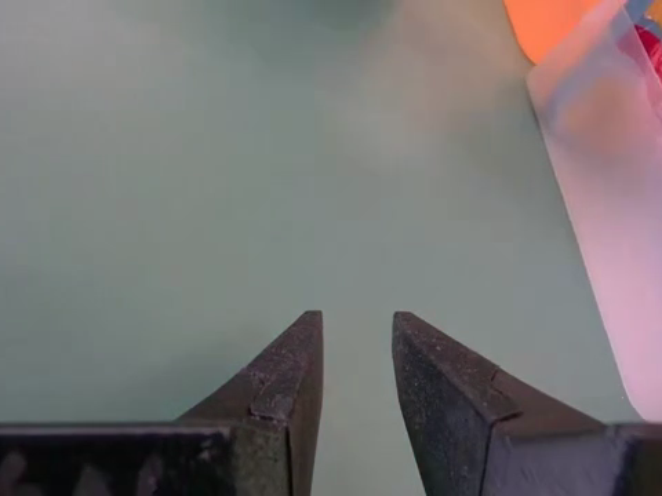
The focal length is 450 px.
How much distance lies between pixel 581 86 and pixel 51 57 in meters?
0.274

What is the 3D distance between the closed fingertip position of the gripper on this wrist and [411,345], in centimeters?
2.3

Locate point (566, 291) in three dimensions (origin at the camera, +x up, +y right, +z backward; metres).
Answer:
(-0.023, 0.125, -0.239)

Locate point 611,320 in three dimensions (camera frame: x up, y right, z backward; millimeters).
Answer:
(-39, 151, -242)

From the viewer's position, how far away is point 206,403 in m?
0.063

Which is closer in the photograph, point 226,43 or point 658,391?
point 226,43

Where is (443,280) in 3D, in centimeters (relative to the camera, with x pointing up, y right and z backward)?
(-1.3, 4.6, -18.4)

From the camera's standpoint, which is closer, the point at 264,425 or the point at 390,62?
the point at 264,425

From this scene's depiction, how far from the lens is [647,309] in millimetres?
226

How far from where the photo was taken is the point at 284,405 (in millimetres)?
62

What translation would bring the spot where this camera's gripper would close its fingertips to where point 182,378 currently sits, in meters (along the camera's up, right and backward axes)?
(-0.013, -0.044, -0.001)

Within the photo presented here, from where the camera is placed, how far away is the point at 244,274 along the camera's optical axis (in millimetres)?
132

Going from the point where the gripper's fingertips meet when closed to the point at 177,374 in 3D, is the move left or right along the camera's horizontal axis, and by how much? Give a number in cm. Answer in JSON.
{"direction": "left", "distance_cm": 4.6}

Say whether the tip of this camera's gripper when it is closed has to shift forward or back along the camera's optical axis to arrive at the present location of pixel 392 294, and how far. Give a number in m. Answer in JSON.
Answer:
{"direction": "forward", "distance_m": 0.055}

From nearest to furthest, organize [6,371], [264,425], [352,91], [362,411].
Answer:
1. [264,425]
2. [6,371]
3. [362,411]
4. [352,91]

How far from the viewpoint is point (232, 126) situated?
0.149 meters

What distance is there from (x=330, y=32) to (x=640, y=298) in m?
0.202

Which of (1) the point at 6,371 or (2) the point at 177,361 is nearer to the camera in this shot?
(1) the point at 6,371

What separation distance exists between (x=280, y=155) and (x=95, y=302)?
0.079m

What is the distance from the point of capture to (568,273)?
24.8 cm

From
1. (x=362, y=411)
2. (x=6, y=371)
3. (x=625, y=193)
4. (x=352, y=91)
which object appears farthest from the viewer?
(x=625, y=193)

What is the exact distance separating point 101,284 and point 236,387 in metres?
0.059

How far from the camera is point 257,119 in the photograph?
15.6 cm

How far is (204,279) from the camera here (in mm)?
124

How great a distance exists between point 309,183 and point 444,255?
0.069 meters

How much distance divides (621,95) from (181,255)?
0.818 feet

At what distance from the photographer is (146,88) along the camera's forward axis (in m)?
0.134
